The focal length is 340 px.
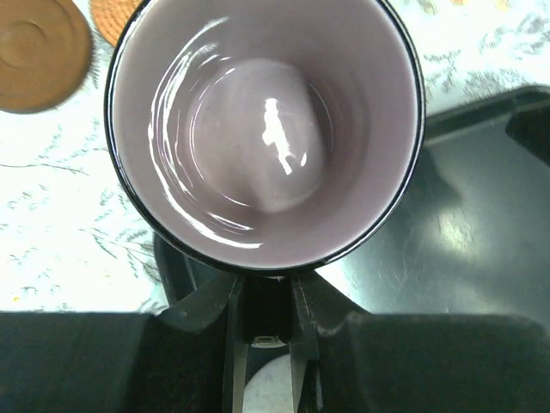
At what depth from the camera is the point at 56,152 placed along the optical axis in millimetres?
265

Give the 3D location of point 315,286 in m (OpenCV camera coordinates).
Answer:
(0.011, 0.022, 0.097)

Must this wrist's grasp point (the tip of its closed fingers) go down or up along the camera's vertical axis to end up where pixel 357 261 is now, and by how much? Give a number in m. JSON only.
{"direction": "down", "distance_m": 0.021}

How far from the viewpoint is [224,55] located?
0.381 ft

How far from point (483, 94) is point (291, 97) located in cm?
23.4

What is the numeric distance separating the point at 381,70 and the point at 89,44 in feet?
0.869

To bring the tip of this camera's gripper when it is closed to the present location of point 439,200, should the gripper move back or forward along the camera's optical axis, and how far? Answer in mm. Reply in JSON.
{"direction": "forward", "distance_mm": 121}

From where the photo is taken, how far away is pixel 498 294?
0.264 metres

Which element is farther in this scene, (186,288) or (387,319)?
(186,288)

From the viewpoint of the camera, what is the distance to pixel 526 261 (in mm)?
267

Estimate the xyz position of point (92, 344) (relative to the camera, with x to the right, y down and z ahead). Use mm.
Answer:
(-18, 13, 32)

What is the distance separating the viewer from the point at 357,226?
0.331 feet

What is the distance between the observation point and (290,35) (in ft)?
0.361

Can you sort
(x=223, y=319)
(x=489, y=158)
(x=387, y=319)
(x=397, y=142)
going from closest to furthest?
(x=387, y=319), (x=223, y=319), (x=397, y=142), (x=489, y=158)

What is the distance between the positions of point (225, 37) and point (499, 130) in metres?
0.262

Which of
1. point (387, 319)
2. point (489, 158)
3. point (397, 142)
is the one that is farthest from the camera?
point (489, 158)

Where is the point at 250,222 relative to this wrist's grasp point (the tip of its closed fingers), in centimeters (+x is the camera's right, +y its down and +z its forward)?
(-0.6, -1.5, -2.6)

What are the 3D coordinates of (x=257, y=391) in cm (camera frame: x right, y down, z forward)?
(-1.2, 10.8, 19.9)

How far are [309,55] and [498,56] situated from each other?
0.257 meters

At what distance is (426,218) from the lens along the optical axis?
26.8 centimetres

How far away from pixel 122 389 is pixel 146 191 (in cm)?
7.7

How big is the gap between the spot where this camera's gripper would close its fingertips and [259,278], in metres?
0.041

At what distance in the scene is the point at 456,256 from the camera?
0.874 ft

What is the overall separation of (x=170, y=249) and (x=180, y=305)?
0.172 meters

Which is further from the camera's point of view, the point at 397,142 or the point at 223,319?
the point at 397,142

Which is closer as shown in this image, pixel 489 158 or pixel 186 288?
pixel 186 288

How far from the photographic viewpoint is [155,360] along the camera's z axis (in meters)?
0.035
